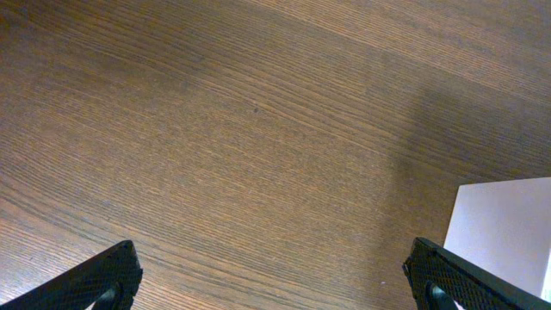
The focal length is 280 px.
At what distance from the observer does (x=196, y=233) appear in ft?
0.800

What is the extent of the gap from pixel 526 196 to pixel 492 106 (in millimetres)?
129

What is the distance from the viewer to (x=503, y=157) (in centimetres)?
26.7

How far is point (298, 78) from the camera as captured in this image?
0.901ft

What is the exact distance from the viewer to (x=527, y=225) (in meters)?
0.176

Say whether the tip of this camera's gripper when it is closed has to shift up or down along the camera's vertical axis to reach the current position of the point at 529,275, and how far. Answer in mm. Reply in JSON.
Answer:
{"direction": "down", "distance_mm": 37}

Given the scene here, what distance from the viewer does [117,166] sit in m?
0.252

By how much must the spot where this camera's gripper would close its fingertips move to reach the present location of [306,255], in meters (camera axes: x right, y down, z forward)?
(0.028, 0.053, 0.149)

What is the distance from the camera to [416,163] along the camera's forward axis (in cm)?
26.3

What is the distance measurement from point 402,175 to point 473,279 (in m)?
0.208

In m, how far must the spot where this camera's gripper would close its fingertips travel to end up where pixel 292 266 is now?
0.160

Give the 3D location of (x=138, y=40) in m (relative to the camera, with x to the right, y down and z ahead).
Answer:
(-0.138, -0.115, 0.276)

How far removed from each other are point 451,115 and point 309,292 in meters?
0.216

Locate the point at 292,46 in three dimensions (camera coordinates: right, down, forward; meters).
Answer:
(0.016, -0.110, 0.281)

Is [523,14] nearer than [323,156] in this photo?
No

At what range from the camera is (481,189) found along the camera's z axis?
0.230 metres

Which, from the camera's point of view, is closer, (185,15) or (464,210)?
(464,210)

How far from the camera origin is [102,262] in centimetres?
7.7

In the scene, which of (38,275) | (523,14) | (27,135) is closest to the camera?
(38,275)

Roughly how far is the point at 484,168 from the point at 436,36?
0.143 meters

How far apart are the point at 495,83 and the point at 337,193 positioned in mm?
201

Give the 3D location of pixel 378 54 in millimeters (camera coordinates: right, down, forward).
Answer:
(104, -103, 283)

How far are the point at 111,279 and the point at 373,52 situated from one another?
0.942 ft

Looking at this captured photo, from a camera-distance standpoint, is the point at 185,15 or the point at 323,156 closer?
the point at 323,156

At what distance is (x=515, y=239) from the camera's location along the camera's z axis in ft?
0.588

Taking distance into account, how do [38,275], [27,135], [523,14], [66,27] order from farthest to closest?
[523,14] → [66,27] → [27,135] → [38,275]

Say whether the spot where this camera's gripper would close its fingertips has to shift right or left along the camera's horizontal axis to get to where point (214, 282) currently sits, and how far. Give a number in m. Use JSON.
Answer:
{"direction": "left", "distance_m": 0.052}
